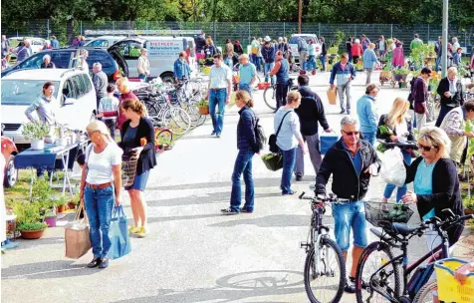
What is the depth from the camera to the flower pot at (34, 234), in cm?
1136.7
